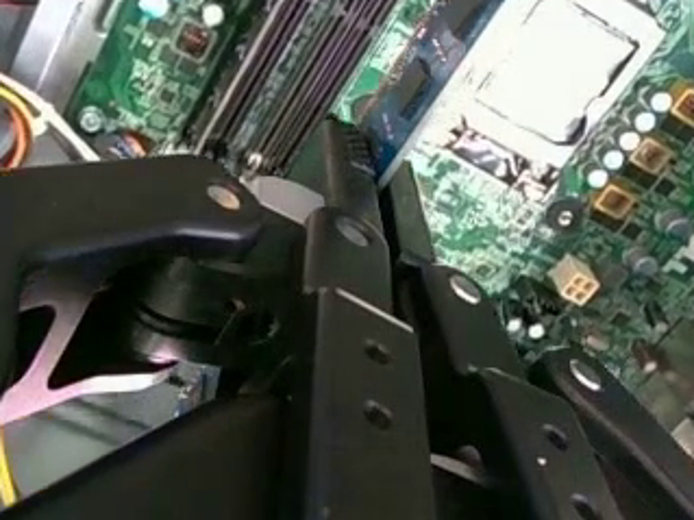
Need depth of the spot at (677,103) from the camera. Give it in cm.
about 26.1 cm

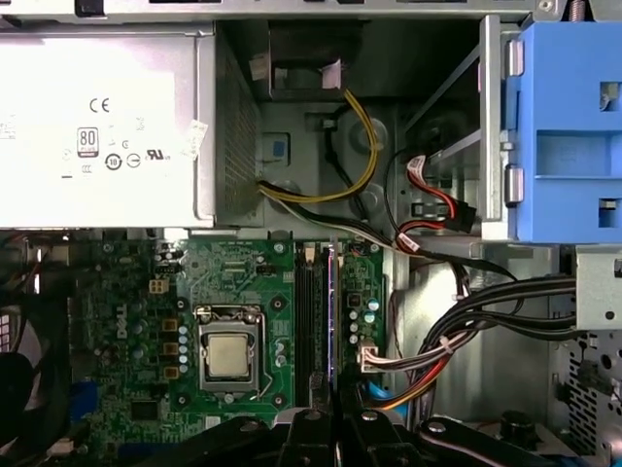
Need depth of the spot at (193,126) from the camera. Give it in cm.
about 15.2 cm

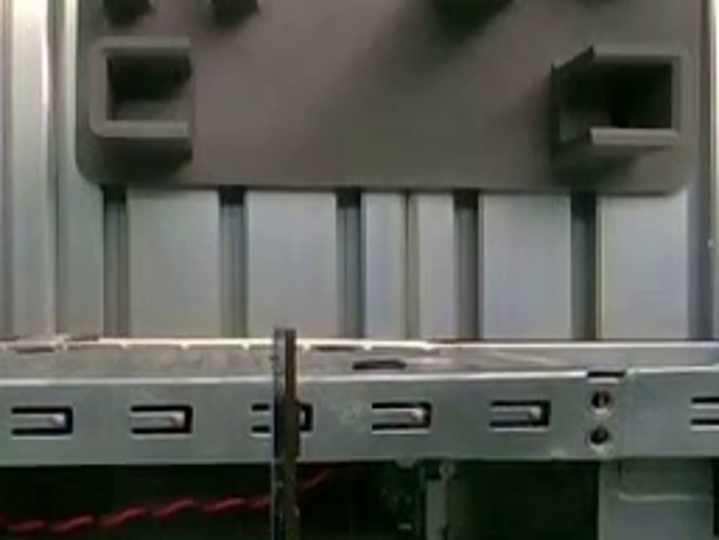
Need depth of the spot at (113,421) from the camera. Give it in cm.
about 19.9 cm

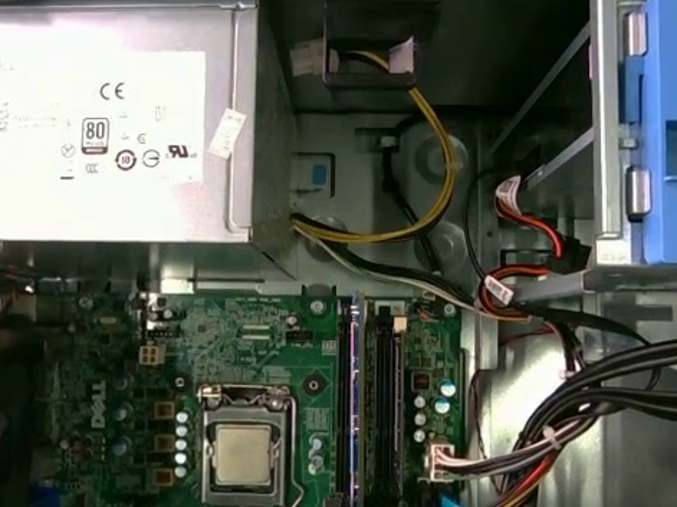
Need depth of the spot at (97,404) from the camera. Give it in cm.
about 31.0 cm

